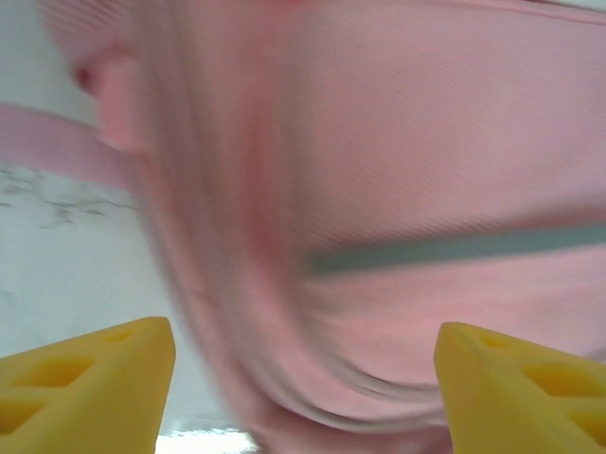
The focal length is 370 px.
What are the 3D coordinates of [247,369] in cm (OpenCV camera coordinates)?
(-2.9, 7.9, 20.2)

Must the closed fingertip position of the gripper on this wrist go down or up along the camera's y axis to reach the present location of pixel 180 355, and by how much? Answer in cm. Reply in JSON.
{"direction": "down", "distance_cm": 4.1}

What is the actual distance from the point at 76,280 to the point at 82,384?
14.2 cm

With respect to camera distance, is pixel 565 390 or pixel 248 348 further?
pixel 248 348

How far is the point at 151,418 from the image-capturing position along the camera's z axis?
83 mm

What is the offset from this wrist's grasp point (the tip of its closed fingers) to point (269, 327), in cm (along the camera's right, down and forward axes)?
(-1.8, 2.5, 10.2)

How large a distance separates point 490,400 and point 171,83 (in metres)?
0.176

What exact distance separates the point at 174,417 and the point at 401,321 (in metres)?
0.137

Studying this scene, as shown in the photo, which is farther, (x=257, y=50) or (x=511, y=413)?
(x=257, y=50)

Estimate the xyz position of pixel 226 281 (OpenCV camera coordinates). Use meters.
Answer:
(-0.039, 0.029, 0.192)

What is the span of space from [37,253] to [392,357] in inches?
7.58

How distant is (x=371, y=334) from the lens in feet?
0.676

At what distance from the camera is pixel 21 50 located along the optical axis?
0.172 metres

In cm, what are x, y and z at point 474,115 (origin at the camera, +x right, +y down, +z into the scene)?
(10.0, -6.3, 21.0)

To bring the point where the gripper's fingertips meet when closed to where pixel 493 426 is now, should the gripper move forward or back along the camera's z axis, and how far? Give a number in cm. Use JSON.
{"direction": "back", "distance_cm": 2.8}

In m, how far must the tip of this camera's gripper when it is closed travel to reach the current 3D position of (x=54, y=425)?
0.056

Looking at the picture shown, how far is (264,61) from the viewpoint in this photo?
0.590ft

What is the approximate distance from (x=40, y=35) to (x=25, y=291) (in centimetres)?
12.3

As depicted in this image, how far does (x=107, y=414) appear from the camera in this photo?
2.57 inches

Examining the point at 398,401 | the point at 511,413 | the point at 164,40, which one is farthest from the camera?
the point at 398,401

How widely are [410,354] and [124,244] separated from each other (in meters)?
0.169

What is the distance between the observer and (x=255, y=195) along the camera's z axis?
0.618 feet

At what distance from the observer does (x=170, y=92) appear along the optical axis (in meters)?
0.176

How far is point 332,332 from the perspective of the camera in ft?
0.665

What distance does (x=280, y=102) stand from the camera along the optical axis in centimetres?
18.4

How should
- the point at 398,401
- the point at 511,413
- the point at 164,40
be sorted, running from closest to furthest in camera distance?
the point at 511,413
the point at 164,40
the point at 398,401

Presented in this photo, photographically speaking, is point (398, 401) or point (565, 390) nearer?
point (565, 390)
